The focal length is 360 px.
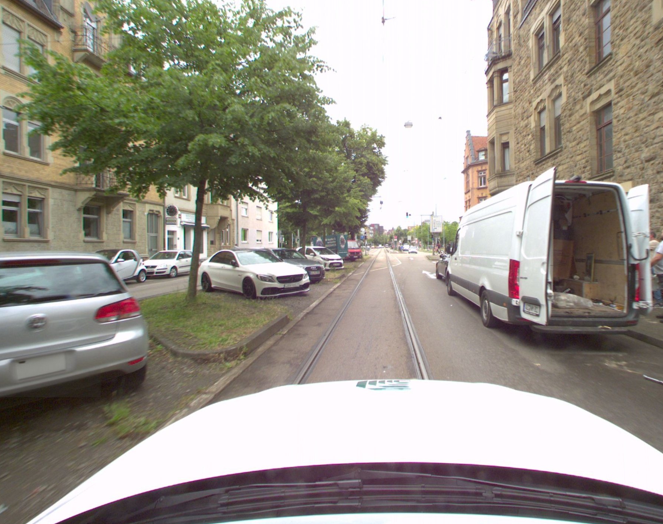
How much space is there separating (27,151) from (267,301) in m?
15.1

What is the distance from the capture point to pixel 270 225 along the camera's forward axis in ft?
163

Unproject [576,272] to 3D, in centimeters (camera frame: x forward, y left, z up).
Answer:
(650, -484, -21)

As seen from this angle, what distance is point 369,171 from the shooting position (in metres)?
31.7

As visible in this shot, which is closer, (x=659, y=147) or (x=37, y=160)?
(x=659, y=147)

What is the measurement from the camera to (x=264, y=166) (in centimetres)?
769

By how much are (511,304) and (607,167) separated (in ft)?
30.1

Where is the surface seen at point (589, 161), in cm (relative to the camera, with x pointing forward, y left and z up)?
(1032, -825, 315)

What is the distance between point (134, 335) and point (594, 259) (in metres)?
6.50

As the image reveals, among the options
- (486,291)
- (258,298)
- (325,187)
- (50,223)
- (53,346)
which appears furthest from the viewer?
(50,223)

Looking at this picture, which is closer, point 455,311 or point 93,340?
point 93,340

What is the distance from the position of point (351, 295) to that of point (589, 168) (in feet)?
28.1

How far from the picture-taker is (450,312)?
26.2 ft

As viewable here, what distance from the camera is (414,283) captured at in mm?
14374

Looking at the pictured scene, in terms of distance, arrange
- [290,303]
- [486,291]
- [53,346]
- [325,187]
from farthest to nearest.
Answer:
1. [325,187]
2. [290,303]
3. [486,291]
4. [53,346]

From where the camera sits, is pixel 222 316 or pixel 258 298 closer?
pixel 222 316

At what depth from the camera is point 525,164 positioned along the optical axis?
1584 centimetres

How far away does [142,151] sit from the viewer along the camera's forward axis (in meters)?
7.65

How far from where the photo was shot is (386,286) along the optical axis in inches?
529

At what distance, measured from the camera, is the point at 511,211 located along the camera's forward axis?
17.9 feet

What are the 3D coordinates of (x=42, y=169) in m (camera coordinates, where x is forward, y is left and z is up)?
(17.83, 12.62, 4.11)

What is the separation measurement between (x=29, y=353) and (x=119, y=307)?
74 cm

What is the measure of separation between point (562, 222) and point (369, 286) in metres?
7.71
